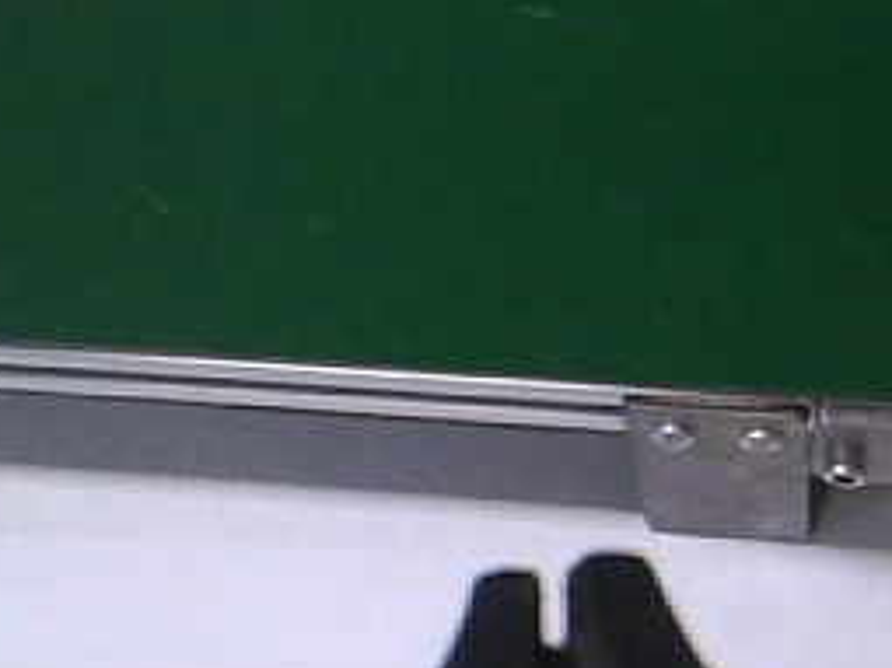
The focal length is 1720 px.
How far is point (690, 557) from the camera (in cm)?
36.7
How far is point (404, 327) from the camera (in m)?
0.320
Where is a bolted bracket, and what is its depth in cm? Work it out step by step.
Position in the image: (718, 459)
Edges: (638, 470), (809, 470)
Span in pixels = 809 - 638 = 171 px
Real span ≈ 3.4 cm
Distance from the camera = focal length * real span / span in pixels = 1720 * 3.4 / 171 = 34.2 cm
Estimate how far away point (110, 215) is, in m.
0.339
